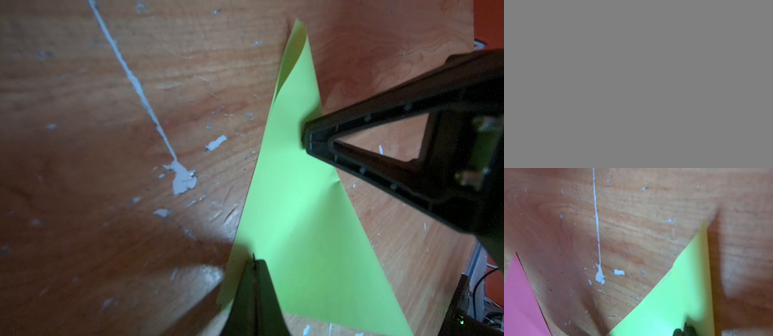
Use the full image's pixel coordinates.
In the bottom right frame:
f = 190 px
Input: What's the distance between the pink square paper at [522, 317] and pixel [647, 241]? In inches, please. Digits only.
Output: 9
Input: Pixel [647, 241]: more than 1.7 inches from the lens or not? Yes or no?
Output: Yes.
Input: What's the 3D distance pixel [709, 173] to pixel [515, 186]? In inches, please. Digits only.
Output: 8
Input: Guess how far the pink square paper at [522, 317] is from the lens. In inches, please. Digits only.
Output: 10
